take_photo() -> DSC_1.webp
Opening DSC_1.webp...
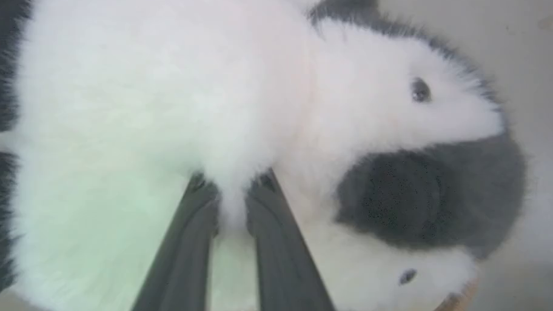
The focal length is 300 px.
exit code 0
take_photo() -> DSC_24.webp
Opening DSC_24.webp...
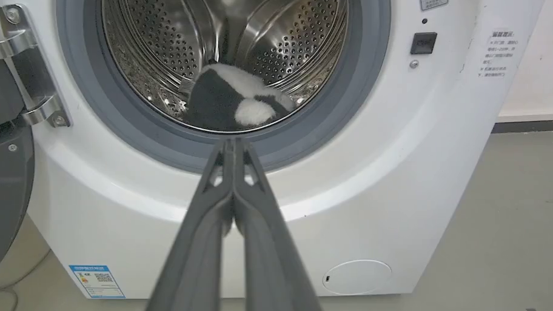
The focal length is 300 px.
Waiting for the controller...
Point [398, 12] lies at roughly 29.3 centimetres from the camera.
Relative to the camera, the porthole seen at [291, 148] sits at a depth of 38.1 centimetres.
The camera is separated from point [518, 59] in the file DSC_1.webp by 43.1 centimetres.
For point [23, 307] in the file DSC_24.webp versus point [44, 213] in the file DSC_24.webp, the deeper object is point [23, 307] in the file DSC_24.webp.
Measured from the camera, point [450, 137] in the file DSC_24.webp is 36.5 centimetres away.
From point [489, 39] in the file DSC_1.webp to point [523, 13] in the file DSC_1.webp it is 7.5 centimetres.
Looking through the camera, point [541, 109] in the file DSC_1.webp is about 42.2 centimetres away.
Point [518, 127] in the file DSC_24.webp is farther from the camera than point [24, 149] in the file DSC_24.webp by 73.5 centimetres.
